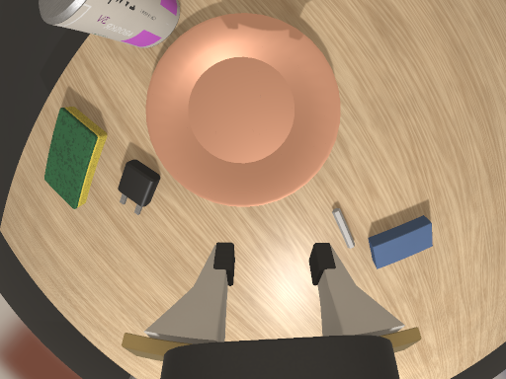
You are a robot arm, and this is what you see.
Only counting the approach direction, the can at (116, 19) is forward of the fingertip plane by 0.10 m.
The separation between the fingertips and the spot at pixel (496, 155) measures 0.30 m.
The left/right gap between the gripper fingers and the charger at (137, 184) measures 0.13 m to the left.
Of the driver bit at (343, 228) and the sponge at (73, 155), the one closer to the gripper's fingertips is the driver bit.
